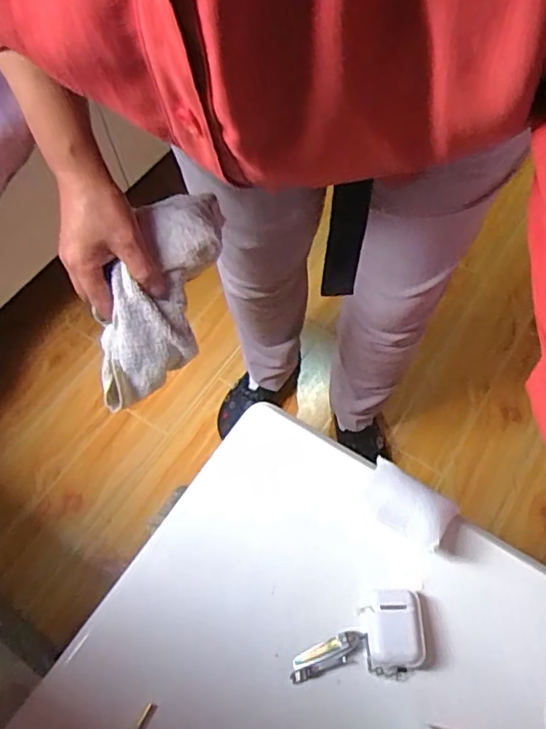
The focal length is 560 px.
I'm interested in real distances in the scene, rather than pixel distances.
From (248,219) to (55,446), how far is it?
678 mm

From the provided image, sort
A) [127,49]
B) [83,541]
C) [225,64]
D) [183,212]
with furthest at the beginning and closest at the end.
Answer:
[83,541], [183,212], [127,49], [225,64]

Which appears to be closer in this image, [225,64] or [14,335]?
[225,64]

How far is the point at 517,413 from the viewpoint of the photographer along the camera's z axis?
107.5 centimetres

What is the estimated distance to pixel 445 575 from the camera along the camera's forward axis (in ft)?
1.581

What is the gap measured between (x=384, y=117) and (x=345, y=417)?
2.587 feet

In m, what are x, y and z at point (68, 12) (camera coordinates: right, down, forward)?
(-0.079, -0.136, 0.221)

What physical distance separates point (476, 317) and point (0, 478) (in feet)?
3.313

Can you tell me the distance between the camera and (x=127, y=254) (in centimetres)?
47.1

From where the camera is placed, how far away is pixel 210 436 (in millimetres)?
1079

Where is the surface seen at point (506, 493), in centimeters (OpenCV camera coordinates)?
(42.6, 23.6, 99.9)

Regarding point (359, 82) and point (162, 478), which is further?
point (162, 478)

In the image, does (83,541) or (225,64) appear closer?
(225,64)

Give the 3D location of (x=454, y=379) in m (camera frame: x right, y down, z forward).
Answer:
(0.366, 0.031, 1.112)

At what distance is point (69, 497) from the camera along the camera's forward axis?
3.408 ft

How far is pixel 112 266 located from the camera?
48.4 cm

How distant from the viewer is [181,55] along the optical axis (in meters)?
0.205

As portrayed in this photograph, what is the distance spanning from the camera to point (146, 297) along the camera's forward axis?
0.492 metres

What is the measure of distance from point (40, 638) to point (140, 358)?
2.085 feet

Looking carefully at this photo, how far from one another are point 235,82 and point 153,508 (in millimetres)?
917

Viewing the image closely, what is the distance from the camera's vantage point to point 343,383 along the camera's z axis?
3.037 feet

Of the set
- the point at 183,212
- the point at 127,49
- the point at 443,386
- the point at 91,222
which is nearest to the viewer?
the point at 127,49

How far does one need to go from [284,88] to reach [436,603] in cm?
42.7
